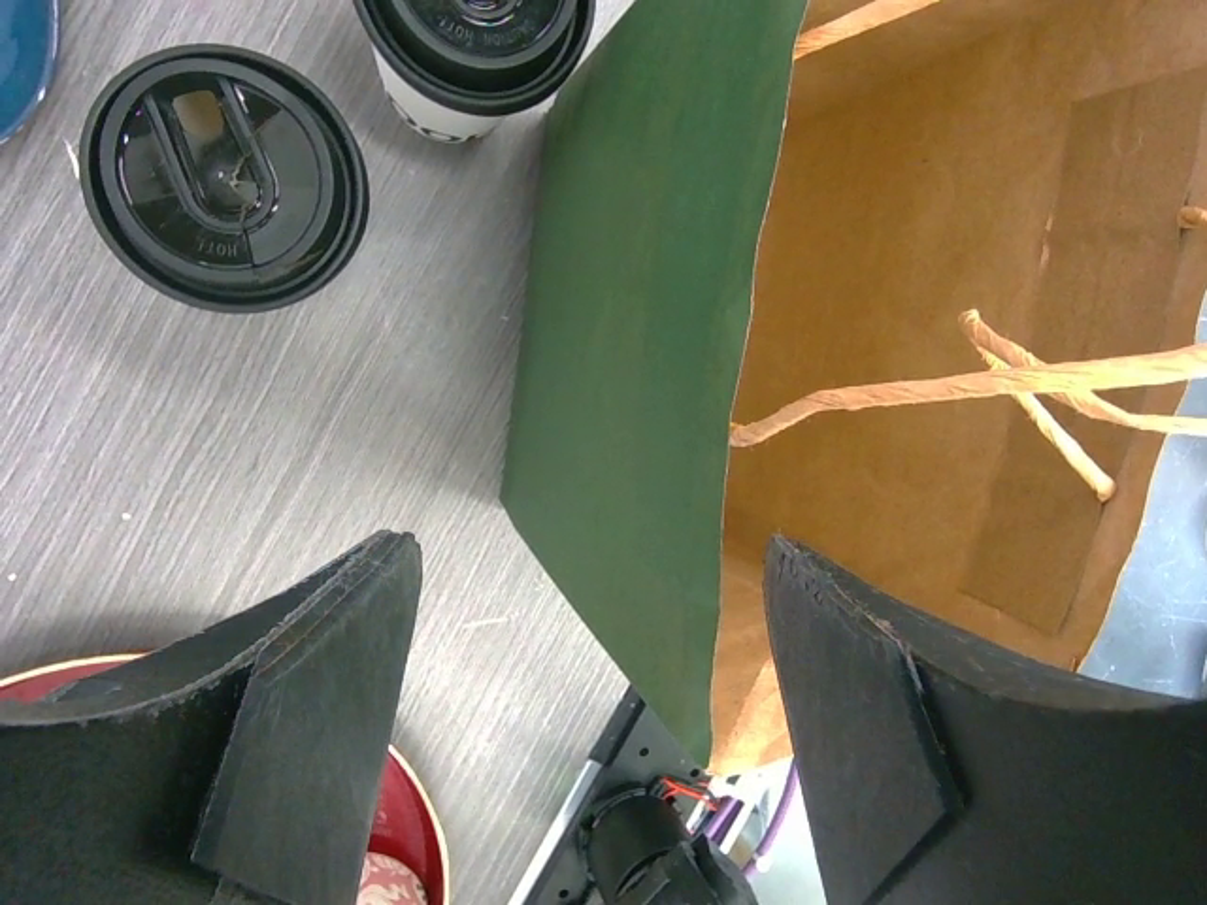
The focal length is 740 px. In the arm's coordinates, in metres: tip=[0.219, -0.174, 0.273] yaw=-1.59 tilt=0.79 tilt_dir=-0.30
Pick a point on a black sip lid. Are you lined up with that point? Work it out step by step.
Black sip lid: at (223, 180)
Where the gripper would land if lowered straight down: (459, 431)
Offset right in the picture ≈ -0.087 m
Offset up in the picture ≈ 0.096 m
Picture right, in the arm's axes = (cos(yaw), sin(yaw)) = (cos(-1.59), sin(-1.59)) = (-0.019, -1.000)
Picture up, in the arm's axes = (-sin(yaw), cos(yaw)) = (1.000, -0.019)
Move = offset right · picture right + offset up · picture up = -0.087 · (-0.019, -1.000) + 0.096 · (1.000, -0.019) = (0.098, 0.085) m
Target = tip + move = (0.219, -0.174) + (0.098, 0.085) = (0.317, -0.089) m
Distance to move = √(0.098² + 0.085²) = 0.130 m
Lined up (within 0.02 m)? 0.130 ≥ 0.02, so no
